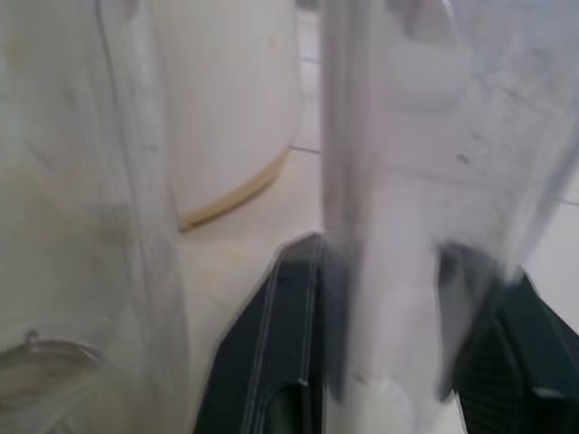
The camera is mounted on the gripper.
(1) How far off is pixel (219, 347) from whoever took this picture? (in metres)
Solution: about 0.065m
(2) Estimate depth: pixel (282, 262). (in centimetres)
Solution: about 7.9cm
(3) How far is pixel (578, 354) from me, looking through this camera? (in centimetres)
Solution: about 6.5cm
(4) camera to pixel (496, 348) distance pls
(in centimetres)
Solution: about 6.6cm
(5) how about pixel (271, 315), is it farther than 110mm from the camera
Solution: no
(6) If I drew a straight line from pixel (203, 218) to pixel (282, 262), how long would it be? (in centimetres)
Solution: about 12.6cm
